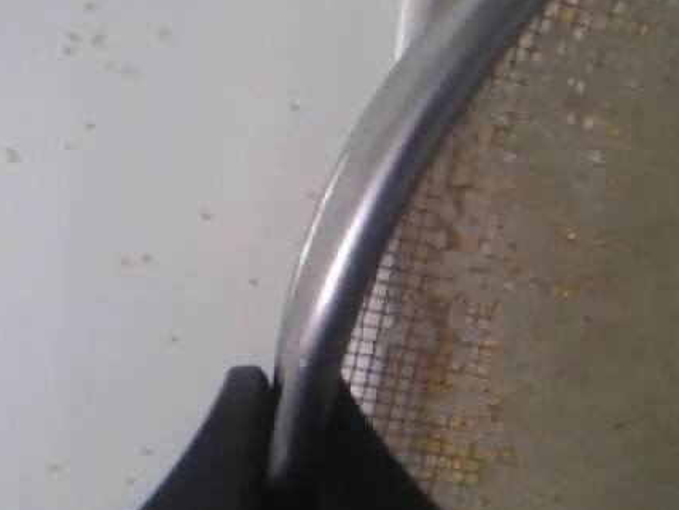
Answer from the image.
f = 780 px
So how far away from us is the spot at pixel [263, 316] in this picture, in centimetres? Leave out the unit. 19.2
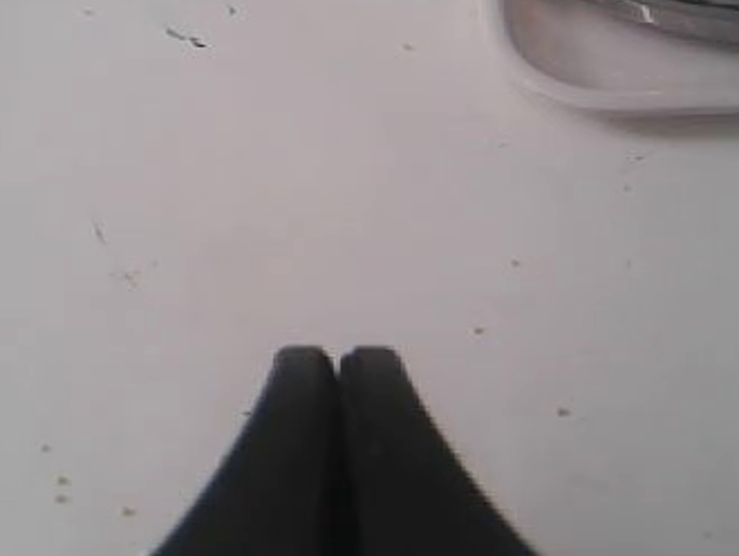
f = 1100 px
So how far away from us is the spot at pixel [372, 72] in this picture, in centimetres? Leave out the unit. 30.3
